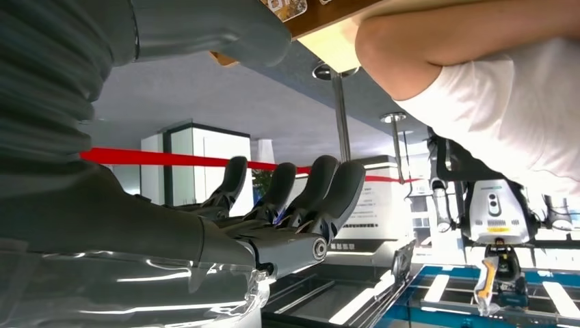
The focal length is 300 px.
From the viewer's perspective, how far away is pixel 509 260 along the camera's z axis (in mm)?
1558

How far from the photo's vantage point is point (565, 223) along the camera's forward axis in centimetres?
144.4

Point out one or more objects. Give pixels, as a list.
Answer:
- box [290,8]

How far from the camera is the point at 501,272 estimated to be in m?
1.556

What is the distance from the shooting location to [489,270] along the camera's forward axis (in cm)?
149.1
